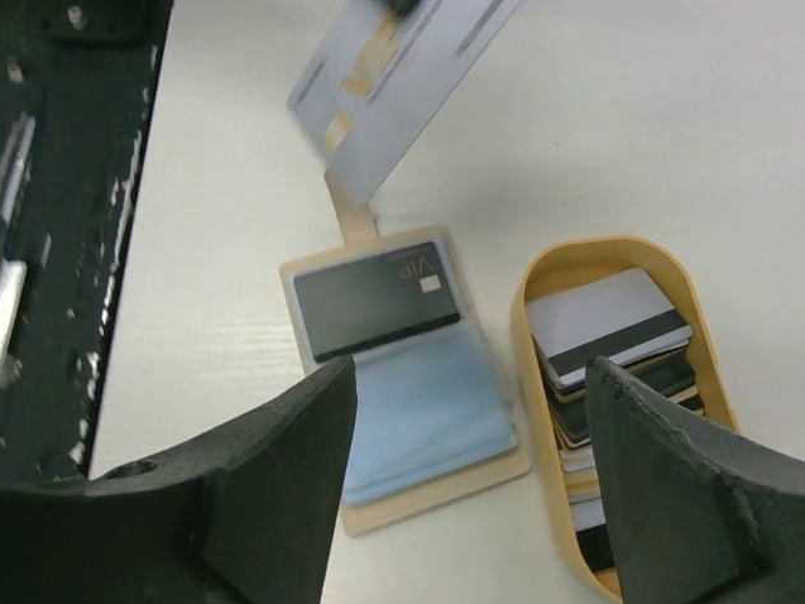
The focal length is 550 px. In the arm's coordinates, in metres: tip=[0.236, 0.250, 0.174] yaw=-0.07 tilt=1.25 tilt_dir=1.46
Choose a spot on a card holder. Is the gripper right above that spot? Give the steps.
Card holder: pixel (576, 262)
Where the gripper would land: (435, 438)
Offset right in the picture ≈ 0.080 m
Offset up in the picture ≈ 0.102 m
Picture right, in the arm's axes = (cos(yaw), sin(yaw)) = (cos(-0.07), sin(-0.07)) = (0.998, -0.070)
Picture up, in the arm's axes = (-sin(yaw), cos(yaw)) = (0.070, 0.998)
Move = offset right * picture right + offset up * picture up = 0.080 * (0.998, -0.070) + 0.102 * (0.070, 0.998) = (0.087, 0.096) m
Target = tip + move = (0.236, 0.250) + (0.087, 0.096) = (0.323, 0.346) m
Length of the move = sqrt(0.087^2 + 0.096^2) = 0.130 m
Lined up (within 0.02 m)? 0.130 >= 0.02, so no
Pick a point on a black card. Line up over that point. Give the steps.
Black card: pixel (375, 300)
Where the gripper would land: (435, 438)
Offset right in the picture ≈ -0.037 m
Offset up in the picture ≈ 0.079 m
Picture right, in the arm's axes = (cos(yaw), sin(yaw)) = (cos(-0.07), sin(-0.07)) = (0.998, -0.070)
Picture up, in the arm's axes = (-sin(yaw), cos(yaw)) = (0.070, 0.998)
Move = offset right * picture right + offset up * picture up = -0.037 * (0.998, -0.070) + 0.079 * (0.070, 0.998) = (-0.031, 0.081) m
Target = tip + move = (0.236, 0.250) + (-0.031, 0.081) = (0.205, 0.331) m
Length of the move = sqrt((-0.031)^2 + 0.081^2) = 0.087 m
Lined up to begin with (within 0.02 m)? 0.087 >= 0.02, so no
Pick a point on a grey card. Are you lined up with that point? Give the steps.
Grey card: pixel (389, 63)
Where the gripper would land: (435, 438)
Offset right in the picture ≈ -0.026 m
Offset up in the picture ≈ 0.090 m
Picture right, in the arm's axes = (cos(yaw), sin(yaw)) = (cos(-0.07), sin(-0.07)) = (0.998, -0.070)
Picture up, in the arm's axes = (-sin(yaw), cos(yaw)) = (0.070, 0.998)
Move = offset right * picture right + offset up * picture up = -0.026 * (0.998, -0.070) + 0.090 * (0.070, 0.998) = (-0.020, 0.092) m
Target = tip + move = (0.236, 0.250) + (-0.020, 0.092) = (0.216, 0.342) m
Length of the move = sqrt((-0.020)^2 + 0.092^2) = 0.094 m
Lined up (within 0.02 m)? 0.094 >= 0.02, so no
